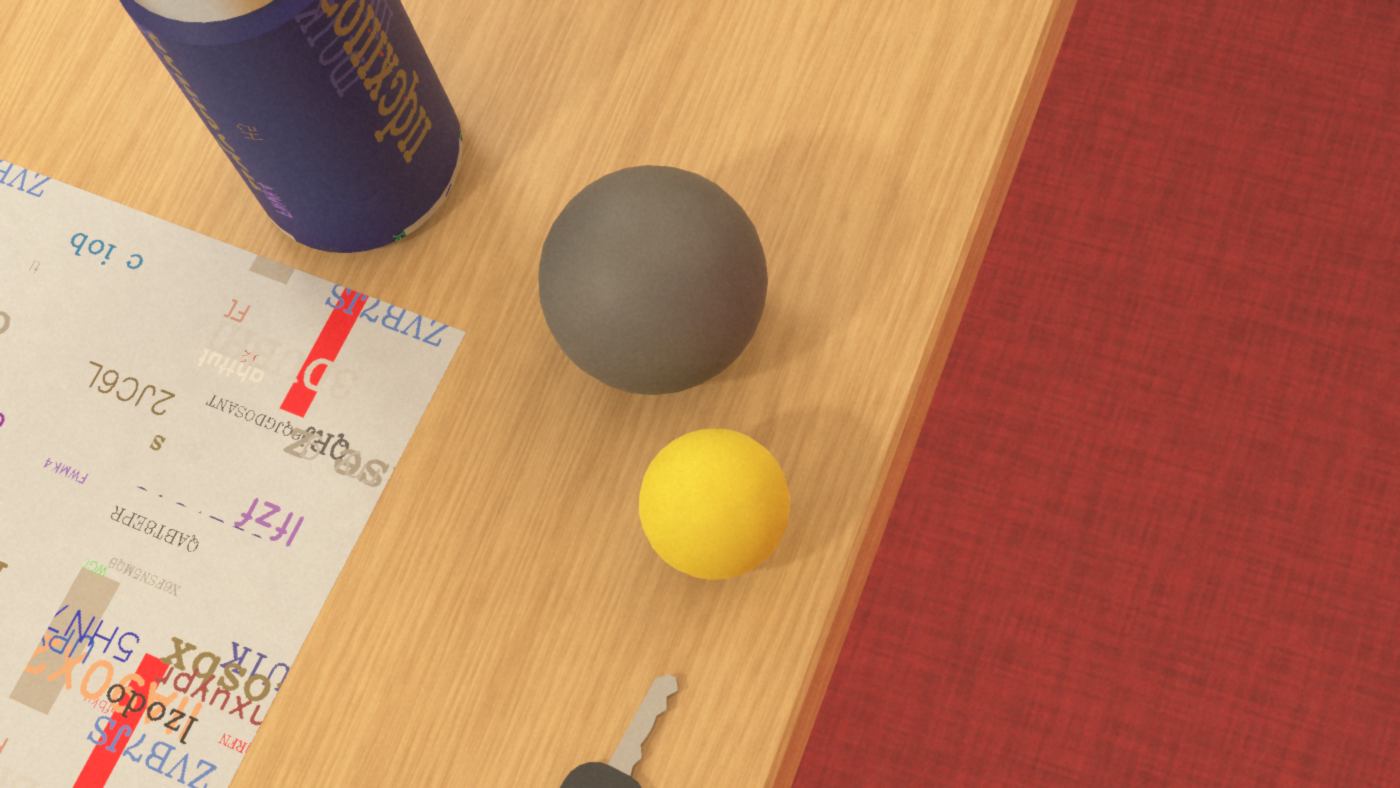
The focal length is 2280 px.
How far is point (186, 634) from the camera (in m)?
0.676
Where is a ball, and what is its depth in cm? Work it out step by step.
Position in the image: (714, 504)
Edge pixels: (681, 436), (748, 571)
Size in pixels = √((748 - 681)² + (571 - 436)²) = 151 px
Actual size ≈ 4.2 cm
Depth = focal length · actual size / size in pixels = 2280 · 4.2 / 151 = 63.4 cm
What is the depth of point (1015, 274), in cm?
169.8
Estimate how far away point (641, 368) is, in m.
0.641
